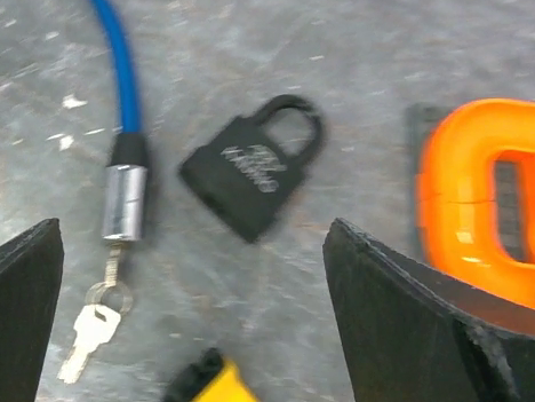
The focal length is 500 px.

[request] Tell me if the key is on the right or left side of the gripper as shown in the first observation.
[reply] left
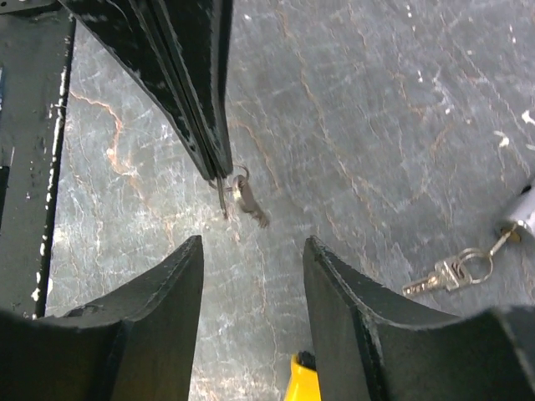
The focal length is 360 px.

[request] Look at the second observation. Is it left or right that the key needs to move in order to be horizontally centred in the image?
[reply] left
